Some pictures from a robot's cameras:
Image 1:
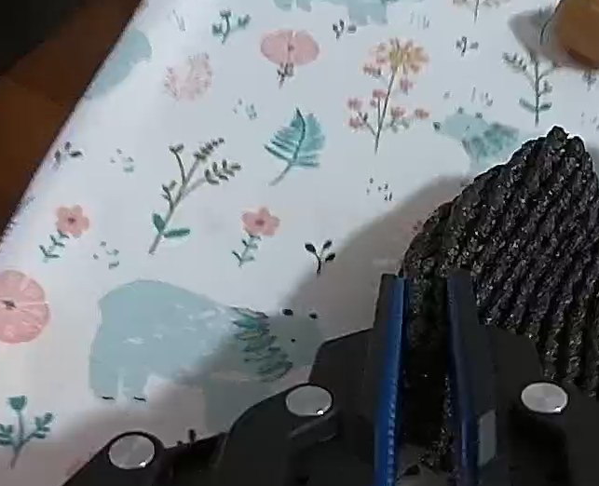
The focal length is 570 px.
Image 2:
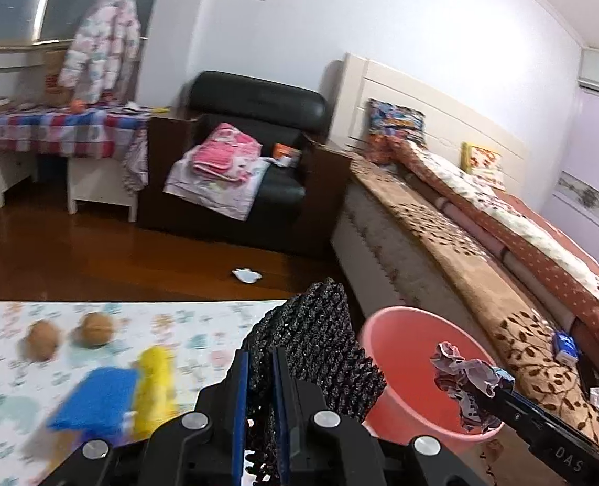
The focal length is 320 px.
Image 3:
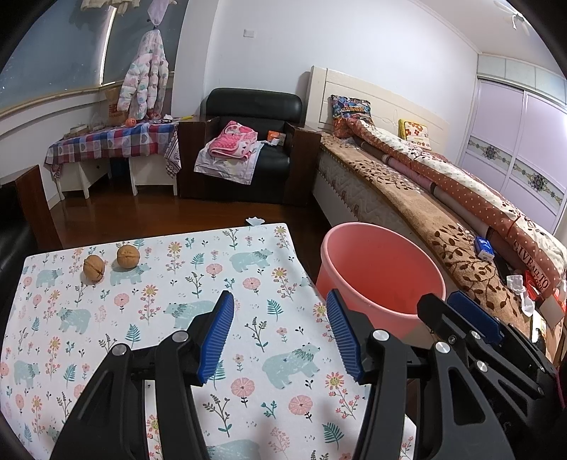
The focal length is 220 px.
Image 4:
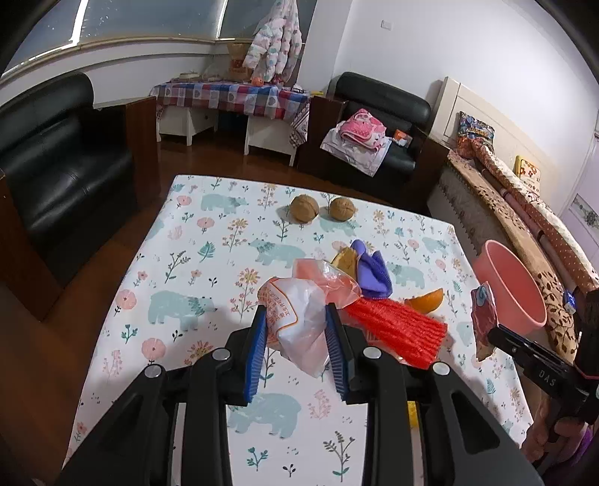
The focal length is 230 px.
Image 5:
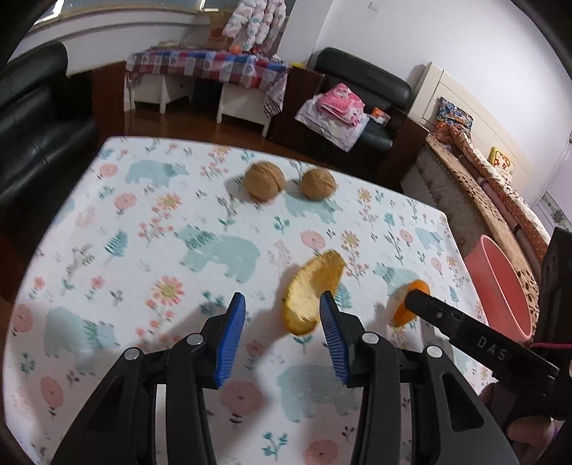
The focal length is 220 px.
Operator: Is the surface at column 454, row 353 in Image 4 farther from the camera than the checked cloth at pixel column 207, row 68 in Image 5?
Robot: No.
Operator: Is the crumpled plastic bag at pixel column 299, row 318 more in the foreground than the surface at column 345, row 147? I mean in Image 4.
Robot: Yes.
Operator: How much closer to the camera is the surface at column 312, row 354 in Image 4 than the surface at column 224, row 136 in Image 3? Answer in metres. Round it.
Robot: 1.17
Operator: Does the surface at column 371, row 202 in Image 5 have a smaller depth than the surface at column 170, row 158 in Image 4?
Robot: Yes.
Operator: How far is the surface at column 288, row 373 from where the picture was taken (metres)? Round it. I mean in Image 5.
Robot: 0.12
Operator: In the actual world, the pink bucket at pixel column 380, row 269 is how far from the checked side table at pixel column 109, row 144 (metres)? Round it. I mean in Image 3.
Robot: 1.69
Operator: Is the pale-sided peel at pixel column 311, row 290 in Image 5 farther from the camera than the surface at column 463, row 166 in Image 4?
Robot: No.
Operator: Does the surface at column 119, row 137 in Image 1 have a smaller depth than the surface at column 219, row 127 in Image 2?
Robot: Yes.
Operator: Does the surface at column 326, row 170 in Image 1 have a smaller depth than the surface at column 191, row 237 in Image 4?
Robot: Yes.
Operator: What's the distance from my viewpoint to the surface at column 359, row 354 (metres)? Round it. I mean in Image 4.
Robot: 0.08
